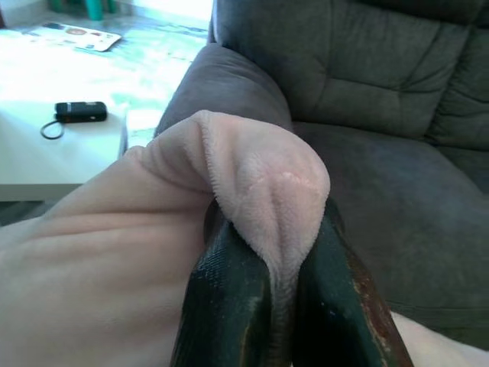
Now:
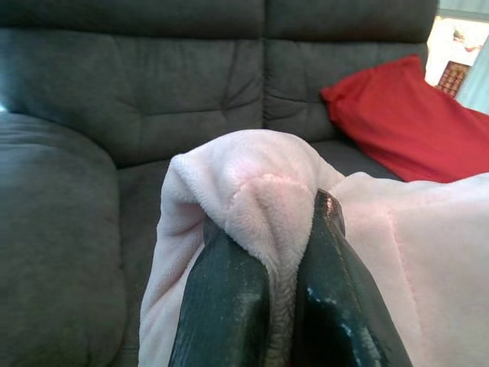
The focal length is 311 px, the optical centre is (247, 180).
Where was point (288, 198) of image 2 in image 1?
moved
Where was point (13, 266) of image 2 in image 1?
hidden
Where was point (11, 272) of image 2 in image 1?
hidden
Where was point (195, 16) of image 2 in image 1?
out of view
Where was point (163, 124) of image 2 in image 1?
[343, 90]
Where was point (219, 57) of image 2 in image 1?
[419, 37]
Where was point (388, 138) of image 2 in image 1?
out of view
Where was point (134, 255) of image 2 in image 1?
hidden
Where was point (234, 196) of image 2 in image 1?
moved
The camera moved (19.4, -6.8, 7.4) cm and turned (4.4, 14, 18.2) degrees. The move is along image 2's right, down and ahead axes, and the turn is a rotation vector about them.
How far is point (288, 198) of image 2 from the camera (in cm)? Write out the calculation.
Same point in image 1: it moved, so can't triangulate
Estimated depth: about 6.2 cm
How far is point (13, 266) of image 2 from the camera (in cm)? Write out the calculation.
Same point in image 1: hidden, so can't triangulate
Estimated depth: about 34.9 cm
